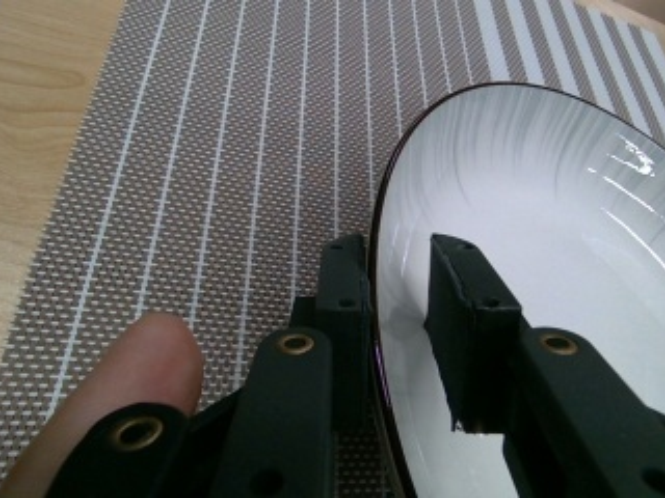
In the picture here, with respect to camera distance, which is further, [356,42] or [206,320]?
[356,42]

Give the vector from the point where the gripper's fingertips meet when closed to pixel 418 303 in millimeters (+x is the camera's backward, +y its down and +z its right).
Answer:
(-10, 8, 8)

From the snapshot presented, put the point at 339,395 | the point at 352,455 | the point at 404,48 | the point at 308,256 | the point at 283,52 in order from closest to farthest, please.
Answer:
the point at 339,395
the point at 352,455
the point at 308,256
the point at 283,52
the point at 404,48

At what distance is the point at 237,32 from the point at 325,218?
0.265ft

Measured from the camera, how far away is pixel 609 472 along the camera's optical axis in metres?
0.046

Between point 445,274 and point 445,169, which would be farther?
point 445,169

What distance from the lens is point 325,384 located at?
61mm

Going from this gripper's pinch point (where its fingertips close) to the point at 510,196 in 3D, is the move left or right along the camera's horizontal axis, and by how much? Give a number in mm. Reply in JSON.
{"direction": "right", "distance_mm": 51}

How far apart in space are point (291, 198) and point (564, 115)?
10.9 cm

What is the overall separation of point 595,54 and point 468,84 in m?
0.111

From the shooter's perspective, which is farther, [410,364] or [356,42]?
[356,42]

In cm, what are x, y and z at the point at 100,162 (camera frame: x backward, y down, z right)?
(-12.8, -2.4, -6.4)

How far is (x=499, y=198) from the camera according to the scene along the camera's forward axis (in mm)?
165

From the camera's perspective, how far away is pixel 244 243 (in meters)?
0.130

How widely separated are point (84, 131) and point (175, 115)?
0.085 feet

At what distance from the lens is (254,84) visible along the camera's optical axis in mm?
158

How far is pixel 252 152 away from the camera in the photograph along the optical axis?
5.72 inches

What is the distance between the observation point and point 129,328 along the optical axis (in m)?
0.082

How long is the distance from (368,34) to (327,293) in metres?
0.149

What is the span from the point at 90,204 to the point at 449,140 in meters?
0.107

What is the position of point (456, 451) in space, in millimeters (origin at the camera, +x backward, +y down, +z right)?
(-97, 45, 27)

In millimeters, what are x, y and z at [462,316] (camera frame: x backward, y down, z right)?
(-77, 12, 23)

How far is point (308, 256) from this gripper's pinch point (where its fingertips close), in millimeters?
32

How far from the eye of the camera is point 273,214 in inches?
5.41

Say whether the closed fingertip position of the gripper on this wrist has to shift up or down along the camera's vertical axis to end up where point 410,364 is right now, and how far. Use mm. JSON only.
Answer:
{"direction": "down", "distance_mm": 20}

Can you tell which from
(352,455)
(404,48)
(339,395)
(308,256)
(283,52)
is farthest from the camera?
(404,48)

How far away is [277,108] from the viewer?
0.513 feet
